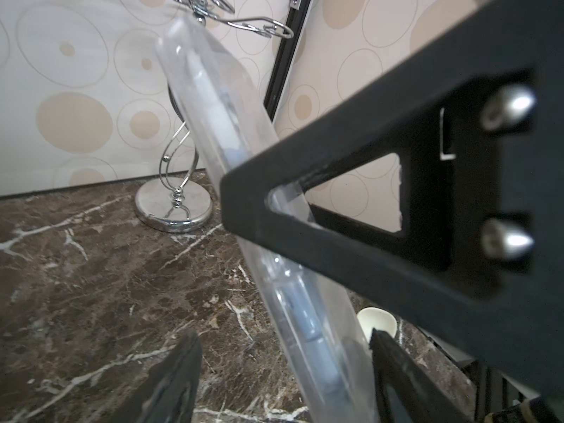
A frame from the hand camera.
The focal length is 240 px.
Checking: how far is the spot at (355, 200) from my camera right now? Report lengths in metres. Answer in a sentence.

Seen from the camera, the spot at (355, 200) lies at a depth of 0.584 metres.

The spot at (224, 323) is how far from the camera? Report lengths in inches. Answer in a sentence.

The camera is separated from the spot at (224, 323) by 13.8 inches.

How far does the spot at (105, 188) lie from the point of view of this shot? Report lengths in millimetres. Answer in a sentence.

Relative to the camera, the spot at (105, 188) sits at a depth of 461 millimetres.

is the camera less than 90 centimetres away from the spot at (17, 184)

yes

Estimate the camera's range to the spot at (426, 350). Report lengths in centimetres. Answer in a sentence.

From where the picture was taken, the spot at (426, 350) is about 44.3 centimetres away.

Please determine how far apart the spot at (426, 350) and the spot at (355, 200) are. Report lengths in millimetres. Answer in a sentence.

The spot at (426, 350) and the spot at (355, 200) sit about 318 millimetres from each other.

